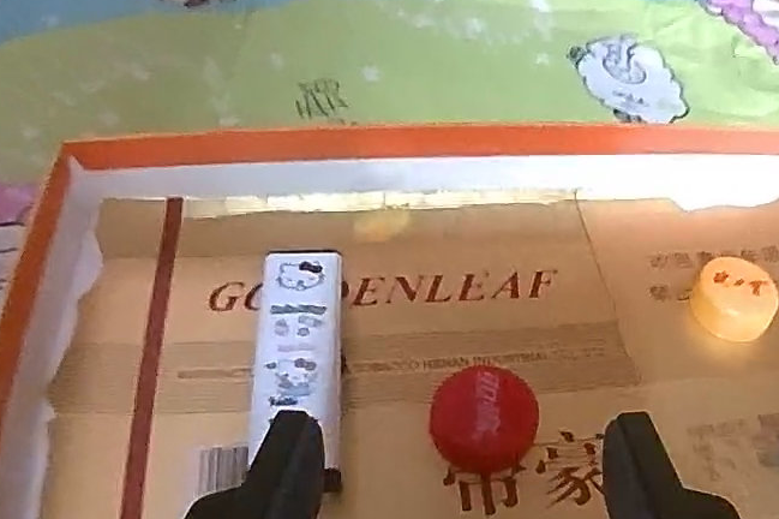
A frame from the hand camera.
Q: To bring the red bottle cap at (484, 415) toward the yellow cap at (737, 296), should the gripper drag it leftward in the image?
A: no
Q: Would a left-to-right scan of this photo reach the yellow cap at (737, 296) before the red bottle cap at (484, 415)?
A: no
